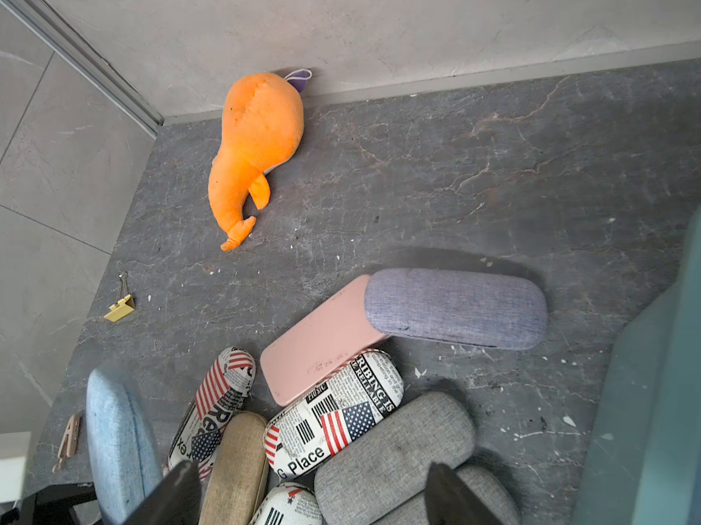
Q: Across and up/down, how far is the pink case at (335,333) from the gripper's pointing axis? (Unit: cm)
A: Right 1.8cm, down 10.9cm.
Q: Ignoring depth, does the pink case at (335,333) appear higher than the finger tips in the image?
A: Yes.
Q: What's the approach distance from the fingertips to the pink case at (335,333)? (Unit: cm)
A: 23.4cm.
